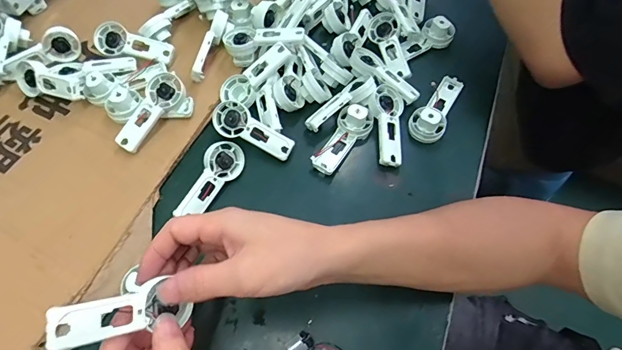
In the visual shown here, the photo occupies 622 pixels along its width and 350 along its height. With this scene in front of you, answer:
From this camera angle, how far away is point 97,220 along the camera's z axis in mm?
399

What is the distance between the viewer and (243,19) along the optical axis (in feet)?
1.638

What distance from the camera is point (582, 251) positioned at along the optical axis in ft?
1.075

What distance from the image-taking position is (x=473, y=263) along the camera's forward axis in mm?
331

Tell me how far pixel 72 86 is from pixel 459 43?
1.563 feet

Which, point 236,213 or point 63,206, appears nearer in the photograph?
point 236,213

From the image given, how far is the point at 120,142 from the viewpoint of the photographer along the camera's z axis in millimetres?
423

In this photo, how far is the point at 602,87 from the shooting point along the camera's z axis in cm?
43.1

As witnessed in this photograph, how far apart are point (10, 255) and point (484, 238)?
42.8 centimetres

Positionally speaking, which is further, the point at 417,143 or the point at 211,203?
the point at 417,143

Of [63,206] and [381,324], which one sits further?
[63,206]

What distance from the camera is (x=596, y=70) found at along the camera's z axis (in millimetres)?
409

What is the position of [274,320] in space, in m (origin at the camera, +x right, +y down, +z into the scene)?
(-0.034, 0.134, 0.368)

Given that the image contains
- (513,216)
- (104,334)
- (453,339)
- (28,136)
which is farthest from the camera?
(453,339)

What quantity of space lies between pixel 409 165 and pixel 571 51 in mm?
193

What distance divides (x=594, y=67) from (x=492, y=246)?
9.03 inches

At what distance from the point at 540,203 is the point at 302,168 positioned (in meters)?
0.232

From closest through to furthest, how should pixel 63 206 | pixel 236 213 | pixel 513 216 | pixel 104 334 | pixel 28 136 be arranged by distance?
1. pixel 104 334
2. pixel 236 213
3. pixel 513 216
4. pixel 63 206
5. pixel 28 136

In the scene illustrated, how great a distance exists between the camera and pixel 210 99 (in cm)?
46.4

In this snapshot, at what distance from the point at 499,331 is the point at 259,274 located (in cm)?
40.0

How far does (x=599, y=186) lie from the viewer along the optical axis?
43.78 inches

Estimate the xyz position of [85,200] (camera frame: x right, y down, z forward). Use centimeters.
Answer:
(-22.8, 2.6, 40.7)

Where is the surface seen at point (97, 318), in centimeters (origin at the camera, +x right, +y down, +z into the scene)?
(-13.0, 8.7, 24.5)
